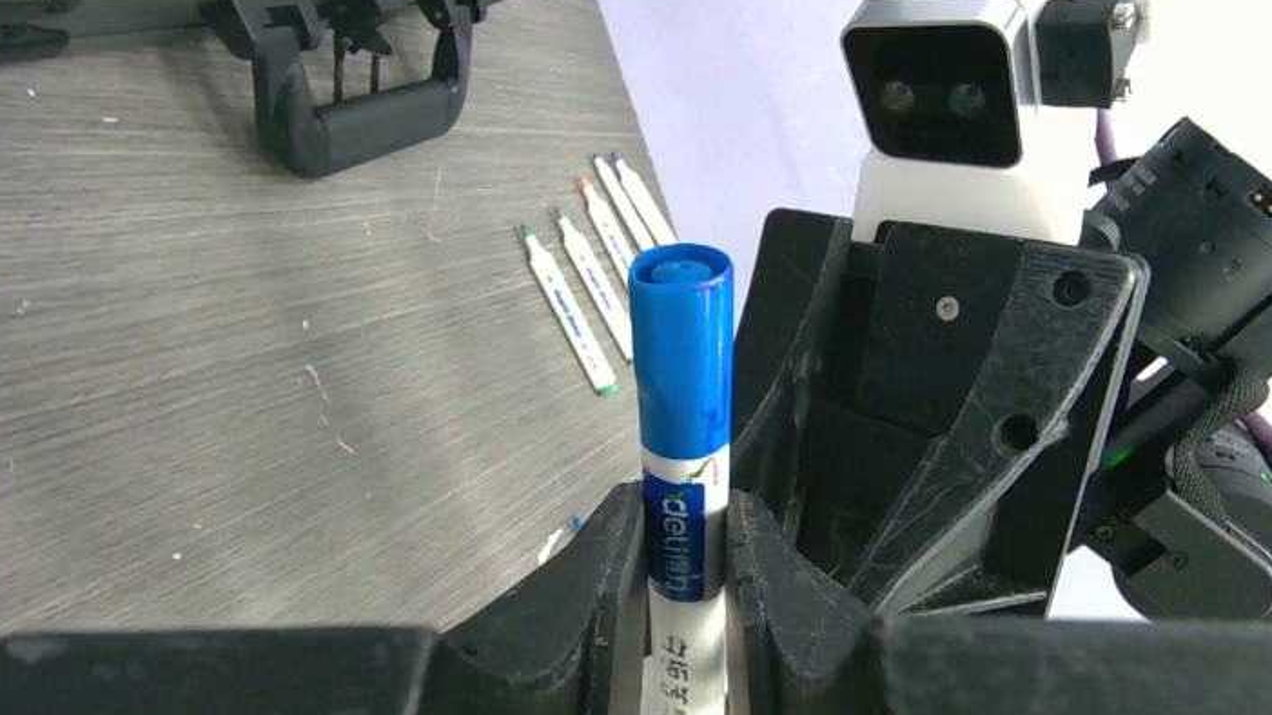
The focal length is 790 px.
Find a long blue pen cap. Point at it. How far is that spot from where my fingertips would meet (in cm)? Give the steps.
Where the fingertips would meet: pixel (681, 513), depth ≈ 14.9 cm
Long blue pen cap: pixel (681, 273), depth ≈ 11.5 cm
Forward = object depth - fingertip depth = 11.5 - 14.9 = -3.4 cm
Right of the fingertips ≈ 0.1 cm
Down from the fingertips ≈ -3.9 cm
Straight-line distance = sqrt(forward^2 + right^2 + down^2) = sqrt((-3.4)^2 + 0.1^2 + (-3.9)^2) = 5.2 cm
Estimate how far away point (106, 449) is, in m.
0.239
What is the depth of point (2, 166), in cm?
23.3
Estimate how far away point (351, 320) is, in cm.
33.2
